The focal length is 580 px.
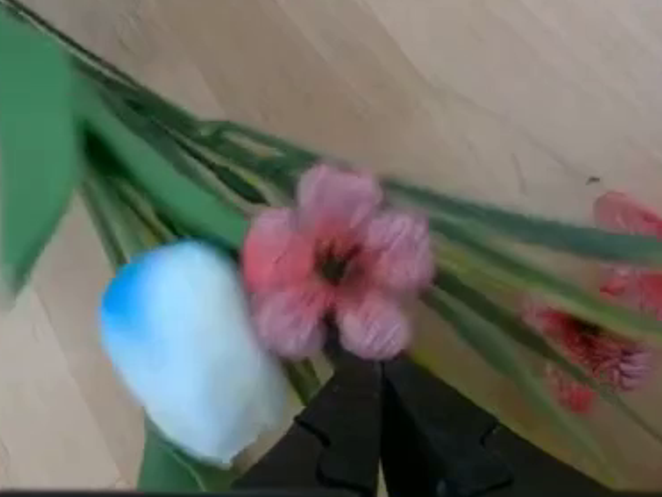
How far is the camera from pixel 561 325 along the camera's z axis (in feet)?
0.41

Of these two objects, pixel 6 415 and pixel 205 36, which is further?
pixel 6 415

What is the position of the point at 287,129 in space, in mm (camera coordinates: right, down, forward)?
(-12, -32, 157)

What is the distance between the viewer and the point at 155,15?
0.18m

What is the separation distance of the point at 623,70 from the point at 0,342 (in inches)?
8.28

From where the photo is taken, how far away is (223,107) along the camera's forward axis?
166 millimetres

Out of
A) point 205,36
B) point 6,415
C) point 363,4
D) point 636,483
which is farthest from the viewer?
point 6,415

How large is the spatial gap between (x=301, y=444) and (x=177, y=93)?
13.4cm

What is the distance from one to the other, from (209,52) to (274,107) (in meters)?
0.03

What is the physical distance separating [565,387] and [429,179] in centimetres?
5.6

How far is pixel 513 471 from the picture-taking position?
6.1 cm

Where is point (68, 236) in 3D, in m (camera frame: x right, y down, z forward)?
(-0.088, -0.004, 0.190)

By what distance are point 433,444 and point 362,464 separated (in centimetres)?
1.0

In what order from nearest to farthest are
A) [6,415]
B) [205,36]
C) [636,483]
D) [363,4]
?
[636,483] → [363,4] → [205,36] → [6,415]

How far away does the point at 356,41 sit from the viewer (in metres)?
0.15

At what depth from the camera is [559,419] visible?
122 mm

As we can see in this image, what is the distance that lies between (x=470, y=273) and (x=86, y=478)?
0.465ft

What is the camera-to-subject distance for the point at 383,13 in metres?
0.15

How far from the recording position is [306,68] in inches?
6.11

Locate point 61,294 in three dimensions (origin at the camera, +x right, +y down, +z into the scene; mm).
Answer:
(-91, 16, 190)

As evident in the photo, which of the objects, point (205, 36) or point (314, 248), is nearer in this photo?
point (314, 248)

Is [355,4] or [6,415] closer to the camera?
[355,4]

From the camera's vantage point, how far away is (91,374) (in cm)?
18.3
